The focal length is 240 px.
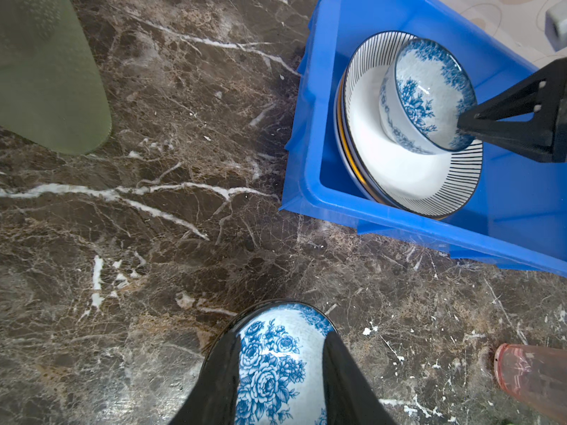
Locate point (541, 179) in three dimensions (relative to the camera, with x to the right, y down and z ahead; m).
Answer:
(0.349, -0.042, 0.329)

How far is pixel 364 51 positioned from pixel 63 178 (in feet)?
1.02

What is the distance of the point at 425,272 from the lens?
1.056 feet

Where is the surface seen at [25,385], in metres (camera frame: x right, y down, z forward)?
(-0.190, 0.119, 0.171)

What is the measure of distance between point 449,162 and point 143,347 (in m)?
0.39

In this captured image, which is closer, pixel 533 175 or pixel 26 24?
pixel 26 24

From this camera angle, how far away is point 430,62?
268mm

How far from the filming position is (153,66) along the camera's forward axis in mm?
240

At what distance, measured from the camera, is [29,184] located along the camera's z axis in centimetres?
19.1

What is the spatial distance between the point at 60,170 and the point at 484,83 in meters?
0.50

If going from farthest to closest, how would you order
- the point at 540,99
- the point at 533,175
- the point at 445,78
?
the point at 533,175 → the point at 445,78 → the point at 540,99

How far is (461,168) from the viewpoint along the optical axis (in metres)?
0.30

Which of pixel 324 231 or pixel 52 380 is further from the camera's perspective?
pixel 324 231

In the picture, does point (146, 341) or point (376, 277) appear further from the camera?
point (376, 277)

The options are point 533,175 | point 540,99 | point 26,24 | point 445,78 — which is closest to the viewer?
point 26,24

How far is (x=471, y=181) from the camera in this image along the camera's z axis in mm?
289

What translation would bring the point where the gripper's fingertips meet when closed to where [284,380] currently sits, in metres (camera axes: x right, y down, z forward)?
(0.003, 0.087, 0.115)

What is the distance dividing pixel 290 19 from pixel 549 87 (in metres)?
0.28

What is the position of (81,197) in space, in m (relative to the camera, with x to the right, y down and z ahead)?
(-0.174, -0.013, 0.202)

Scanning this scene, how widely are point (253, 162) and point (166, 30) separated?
159mm

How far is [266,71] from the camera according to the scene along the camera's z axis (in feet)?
0.94

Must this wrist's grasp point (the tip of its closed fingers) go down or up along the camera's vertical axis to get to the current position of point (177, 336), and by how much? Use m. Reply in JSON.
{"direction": "down", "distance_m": 0.052}

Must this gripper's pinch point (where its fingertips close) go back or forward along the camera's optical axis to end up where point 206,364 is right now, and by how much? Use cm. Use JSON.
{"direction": "back", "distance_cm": 2.0}

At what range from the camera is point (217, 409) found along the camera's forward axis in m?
0.07

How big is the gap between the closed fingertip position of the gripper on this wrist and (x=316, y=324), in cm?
11.3

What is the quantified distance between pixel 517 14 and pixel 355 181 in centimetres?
51.3

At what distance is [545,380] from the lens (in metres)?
0.29
